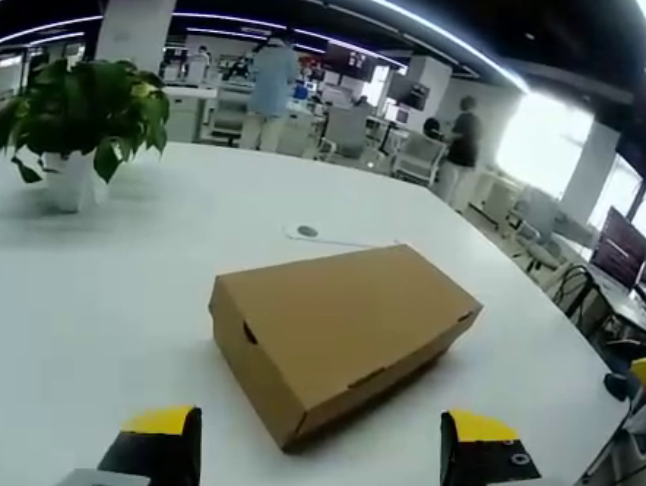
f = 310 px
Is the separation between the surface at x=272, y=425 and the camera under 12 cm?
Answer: no
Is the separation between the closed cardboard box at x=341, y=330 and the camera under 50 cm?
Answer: yes
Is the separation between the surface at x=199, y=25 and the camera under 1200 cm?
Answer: yes
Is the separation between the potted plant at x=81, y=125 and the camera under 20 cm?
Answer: no
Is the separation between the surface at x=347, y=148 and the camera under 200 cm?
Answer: no
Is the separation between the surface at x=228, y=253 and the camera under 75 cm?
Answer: yes
